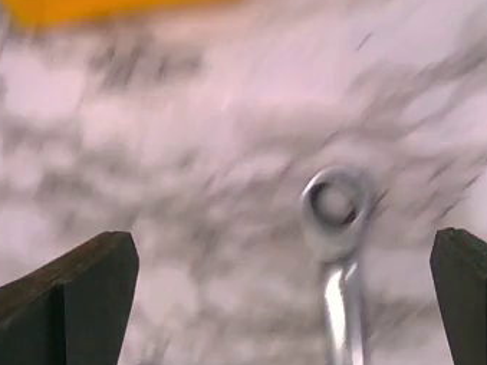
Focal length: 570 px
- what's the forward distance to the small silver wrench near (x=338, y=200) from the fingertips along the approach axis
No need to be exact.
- 8 centimetres
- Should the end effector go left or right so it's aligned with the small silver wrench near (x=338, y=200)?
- Right
